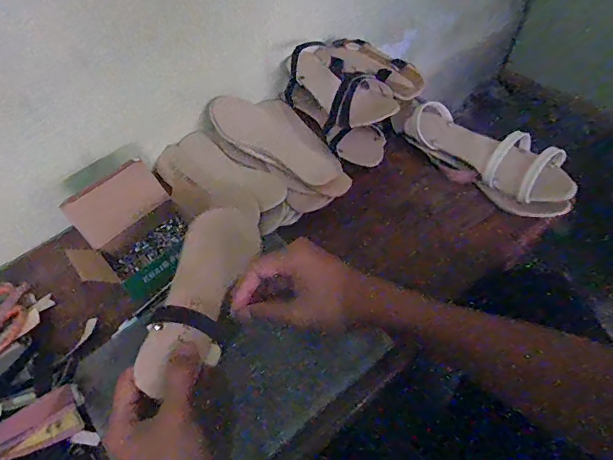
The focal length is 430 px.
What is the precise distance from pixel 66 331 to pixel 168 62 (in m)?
0.399

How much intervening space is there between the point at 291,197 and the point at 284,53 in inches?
10.71

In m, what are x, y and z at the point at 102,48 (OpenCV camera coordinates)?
(-0.268, -0.238, 0.539)

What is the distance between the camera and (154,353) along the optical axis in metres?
0.344

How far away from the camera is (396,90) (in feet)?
2.090

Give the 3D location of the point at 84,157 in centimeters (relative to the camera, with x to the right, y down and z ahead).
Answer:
(-30.5, -10.0, 56.4)

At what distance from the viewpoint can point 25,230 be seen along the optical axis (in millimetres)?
563

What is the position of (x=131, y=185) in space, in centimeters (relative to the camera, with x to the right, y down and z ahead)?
(-22.7, -5.8, 53.8)

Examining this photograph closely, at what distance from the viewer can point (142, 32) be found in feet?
1.877

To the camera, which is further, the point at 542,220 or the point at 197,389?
the point at 542,220

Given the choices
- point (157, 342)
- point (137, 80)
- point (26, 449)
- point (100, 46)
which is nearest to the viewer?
point (157, 342)

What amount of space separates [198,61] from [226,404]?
51.0 centimetres

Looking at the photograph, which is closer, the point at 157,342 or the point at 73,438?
the point at 157,342

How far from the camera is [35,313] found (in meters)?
0.490

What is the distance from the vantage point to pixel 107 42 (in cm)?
54.1

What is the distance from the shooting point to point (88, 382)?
447 mm

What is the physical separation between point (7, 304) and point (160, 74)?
1.235 feet

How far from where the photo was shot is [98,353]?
0.472m

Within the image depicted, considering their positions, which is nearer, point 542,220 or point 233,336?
point 233,336

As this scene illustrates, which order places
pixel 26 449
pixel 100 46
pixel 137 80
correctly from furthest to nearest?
pixel 137 80 > pixel 100 46 > pixel 26 449

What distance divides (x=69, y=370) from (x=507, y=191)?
0.575m

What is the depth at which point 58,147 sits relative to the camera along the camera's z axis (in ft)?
1.736

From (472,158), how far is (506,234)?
11.4 centimetres
